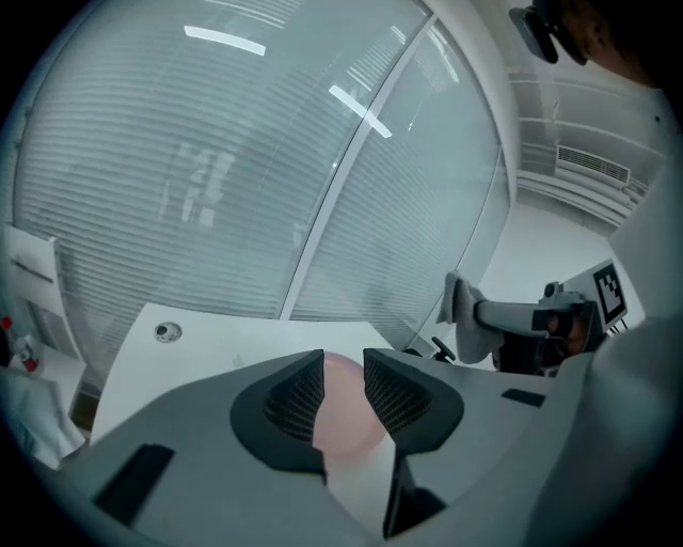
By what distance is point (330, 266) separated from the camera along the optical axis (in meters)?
0.510

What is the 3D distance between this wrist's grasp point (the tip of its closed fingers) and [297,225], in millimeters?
364

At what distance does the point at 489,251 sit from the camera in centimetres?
134.3

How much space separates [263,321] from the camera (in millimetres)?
424

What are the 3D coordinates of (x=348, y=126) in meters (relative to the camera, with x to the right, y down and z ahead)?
(0.015, -0.386, 0.339)

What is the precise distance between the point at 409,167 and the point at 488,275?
74.65 inches

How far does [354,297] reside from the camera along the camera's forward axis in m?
0.629

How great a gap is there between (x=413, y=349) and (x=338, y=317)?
2.971 ft

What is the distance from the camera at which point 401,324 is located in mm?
935

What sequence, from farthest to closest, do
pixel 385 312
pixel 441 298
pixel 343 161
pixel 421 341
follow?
pixel 421 341, pixel 441 298, pixel 385 312, pixel 343 161

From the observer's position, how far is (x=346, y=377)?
36.2cm

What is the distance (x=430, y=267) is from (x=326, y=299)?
23.96 inches

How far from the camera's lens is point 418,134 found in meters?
0.440

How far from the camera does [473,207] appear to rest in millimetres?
815

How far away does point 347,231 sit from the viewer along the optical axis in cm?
48.5

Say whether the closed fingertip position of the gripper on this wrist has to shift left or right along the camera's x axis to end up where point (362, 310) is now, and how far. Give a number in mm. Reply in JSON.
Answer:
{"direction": "right", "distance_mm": 78}

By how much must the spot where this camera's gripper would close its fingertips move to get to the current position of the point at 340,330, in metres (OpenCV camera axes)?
(-0.014, 0.152, 0.441)

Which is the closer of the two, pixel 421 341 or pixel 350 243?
pixel 350 243

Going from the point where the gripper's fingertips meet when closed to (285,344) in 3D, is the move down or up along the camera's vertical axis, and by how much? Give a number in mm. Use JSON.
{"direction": "down", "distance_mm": 134}

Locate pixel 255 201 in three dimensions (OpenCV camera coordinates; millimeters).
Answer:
(-200, -165, 327)

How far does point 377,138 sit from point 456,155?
49.2 cm

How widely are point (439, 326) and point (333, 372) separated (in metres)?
1.385

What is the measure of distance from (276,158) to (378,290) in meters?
0.584

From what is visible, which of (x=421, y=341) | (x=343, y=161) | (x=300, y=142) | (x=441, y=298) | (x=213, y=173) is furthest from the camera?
(x=421, y=341)

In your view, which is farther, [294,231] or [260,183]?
[294,231]

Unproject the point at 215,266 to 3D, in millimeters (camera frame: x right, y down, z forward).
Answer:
(-317, -16, 340)
